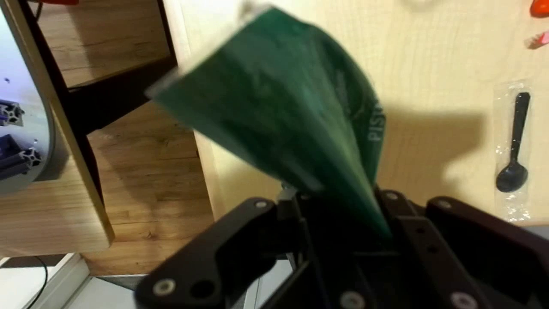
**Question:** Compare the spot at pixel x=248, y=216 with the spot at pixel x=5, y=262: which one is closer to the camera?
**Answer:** spot at pixel x=248, y=216

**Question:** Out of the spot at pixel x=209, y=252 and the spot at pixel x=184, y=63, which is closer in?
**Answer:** spot at pixel x=209, y=252

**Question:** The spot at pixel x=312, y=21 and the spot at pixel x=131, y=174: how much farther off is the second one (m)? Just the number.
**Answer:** 1.018

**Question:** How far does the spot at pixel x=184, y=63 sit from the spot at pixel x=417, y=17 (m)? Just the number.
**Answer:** 0.280

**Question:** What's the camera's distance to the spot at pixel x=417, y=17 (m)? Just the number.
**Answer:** 0.353

